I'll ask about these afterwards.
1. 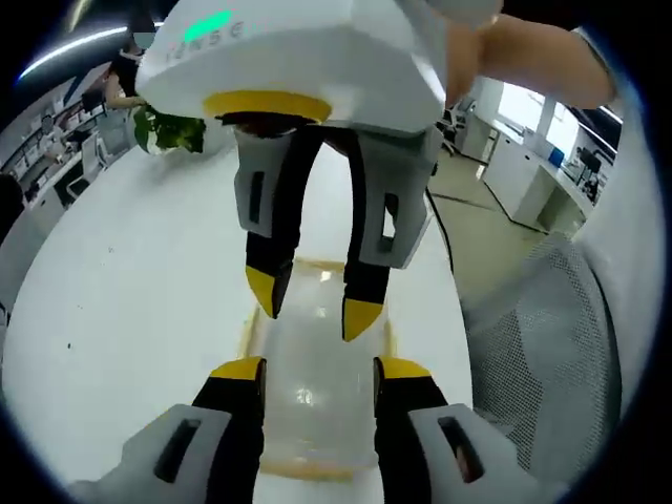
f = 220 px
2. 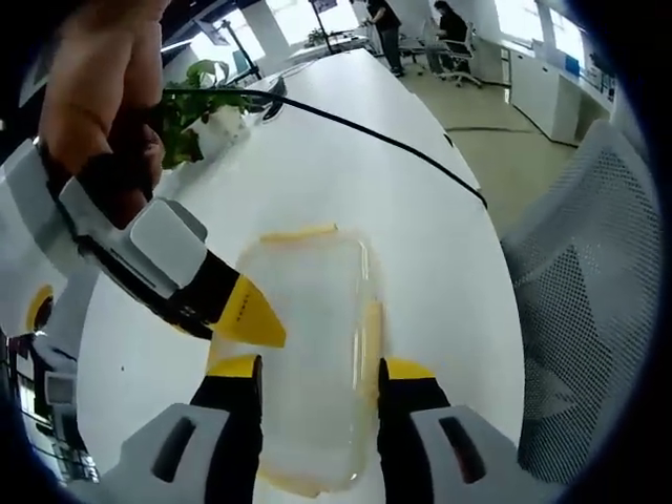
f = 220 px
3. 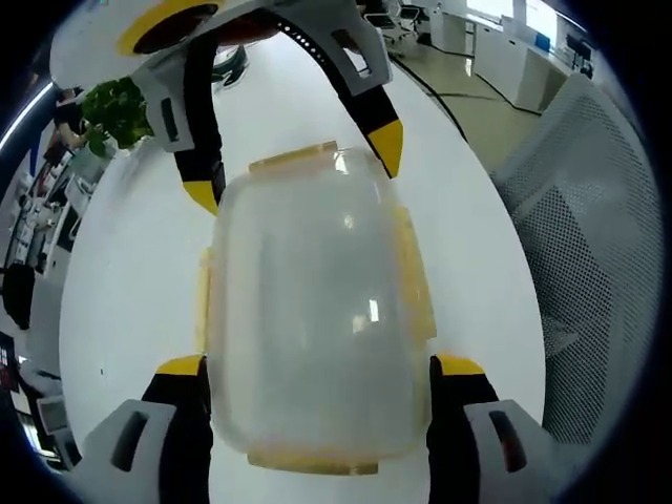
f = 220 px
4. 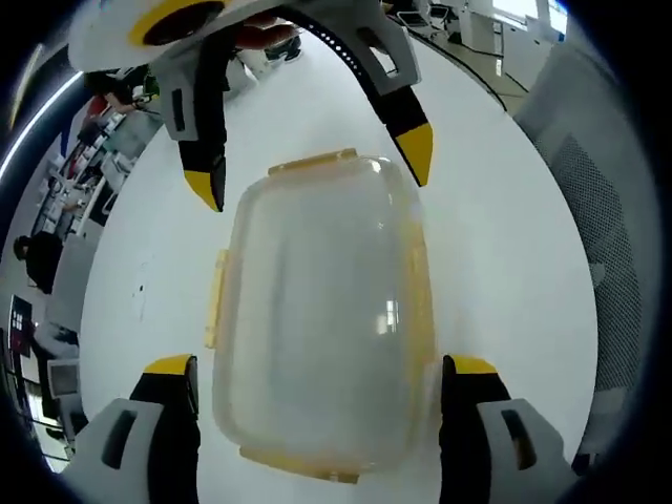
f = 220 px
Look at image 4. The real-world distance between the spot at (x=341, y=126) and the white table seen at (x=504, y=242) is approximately 233 mm.
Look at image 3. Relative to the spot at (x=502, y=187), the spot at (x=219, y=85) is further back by 294 mm.
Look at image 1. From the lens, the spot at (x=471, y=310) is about 253 mm away.
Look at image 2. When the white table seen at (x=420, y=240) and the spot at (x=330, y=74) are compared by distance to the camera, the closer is the white table seen at (x=420, y=240).
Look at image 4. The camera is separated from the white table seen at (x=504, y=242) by 145 mm.
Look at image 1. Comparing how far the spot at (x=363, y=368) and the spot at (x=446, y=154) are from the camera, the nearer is the spot at (x=363, y=368).
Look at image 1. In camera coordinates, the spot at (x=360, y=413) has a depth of 175 mm.
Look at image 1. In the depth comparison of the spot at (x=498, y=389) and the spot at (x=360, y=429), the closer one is the spot at (x=360, y=429).
